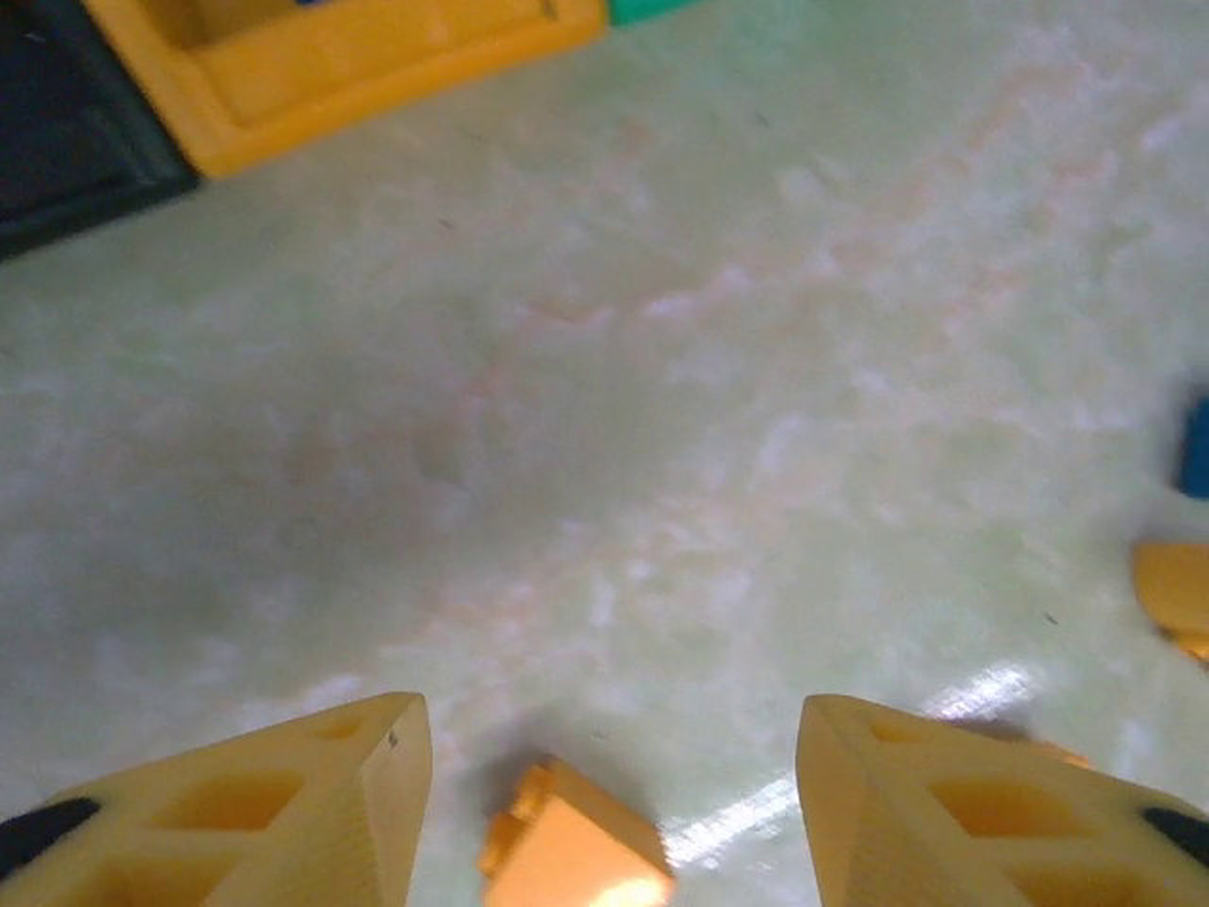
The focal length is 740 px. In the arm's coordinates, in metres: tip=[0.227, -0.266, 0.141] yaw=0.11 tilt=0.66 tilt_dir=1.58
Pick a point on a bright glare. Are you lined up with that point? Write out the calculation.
Bright glare: pixel (988, 690)
Going straight down, the gripper lands at: (583, 616)
Offset right in the picture ≈ 0.123 m
Offset up in the picture ≈ -0.023 m
Picture right, in the arm's axes = (cos(yaw), sin(yaw)) = (cos(0.11), sin(0.11)) = (0.994, 0.110)
Picture up, in the arm's axes = (-sin(yaw), cos(yaw)) = (-0.110, 0.994)
Move = offset right × picture right + offset up × picture up = 0.123 × (0.994, 0.110) + (-0.023) × (-0.110, 0.994) = (0.125, -0.009) m
Target = tip + move = (0.227, -0.266) + (0.125, -0.009) = (0.352, -0.275) m
Length of the move = √(0.125² + (-0.009)²) = 0.125 m
Lined up (within 0.02 m)? 0.125 ≥ 0.02, so no
